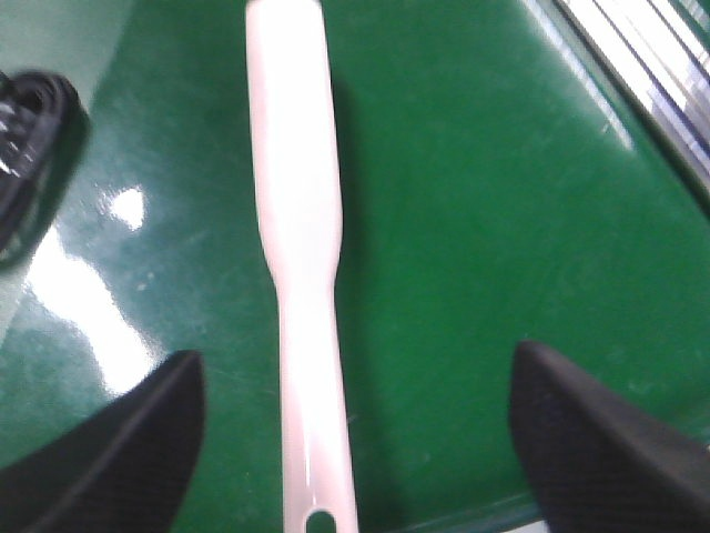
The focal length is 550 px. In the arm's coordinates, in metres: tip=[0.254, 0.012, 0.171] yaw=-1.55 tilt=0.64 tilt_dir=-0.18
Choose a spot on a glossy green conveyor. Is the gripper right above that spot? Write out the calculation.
Glossy green conveyor: at (516, 208)
Going straight down, the gripper lands at: (313, 385)
Error right in the picture: about 0.124 m
Error up in the picture: about 0.104 m
Picture right, in the arm's axes = (cos(yaw), sin(yaw)) = (cos(-1.55), sin(-1.55)) = (0.021, -1.000)
Picture up, in the arm's axes = (-sin(yaw), cos(yaw)) = (1.000, 0.021)
Move = error right * picture right + error up * picture up = 0.124 * (0.021, -1.000) + 0.104 * (1.000, 0.021) = (0.107, -0.122) m
Target = tip + move = (0.254, 0.012) + (0.107, -0.122) = (0.361, -0.110) m
Length of the move = sqrt(0.107^2 + (-0.122)^2) = 0.162 m
Lined up (within 0.02 m)? 0.162 >= 0.02, so no
